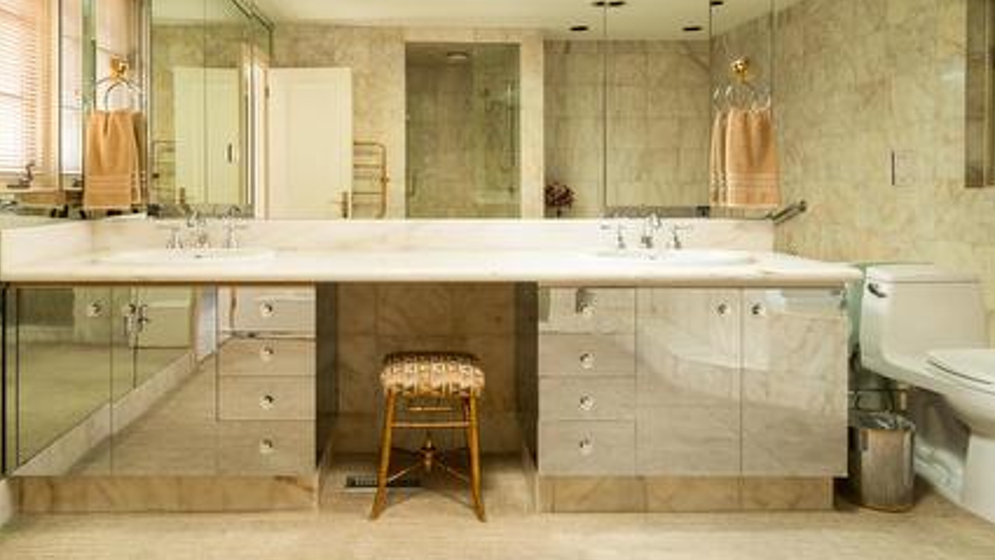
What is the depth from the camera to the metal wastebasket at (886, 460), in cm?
233.4
